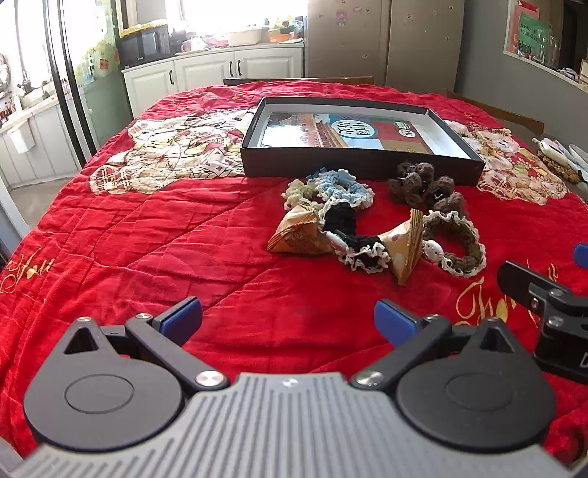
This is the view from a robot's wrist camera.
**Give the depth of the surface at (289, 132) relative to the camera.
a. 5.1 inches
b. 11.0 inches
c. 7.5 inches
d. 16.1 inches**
d

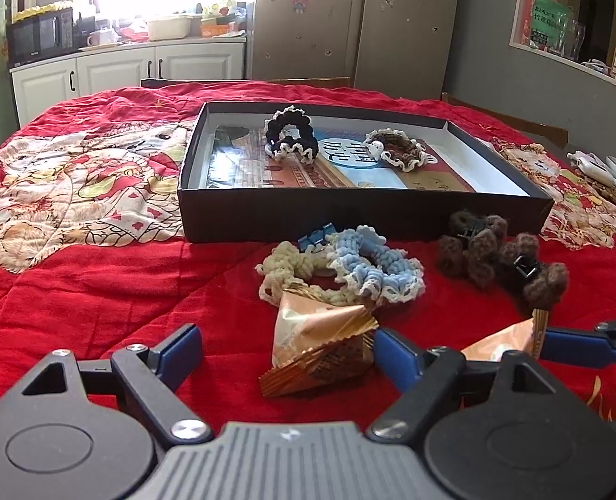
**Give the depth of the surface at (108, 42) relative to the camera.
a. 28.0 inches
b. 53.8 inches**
b

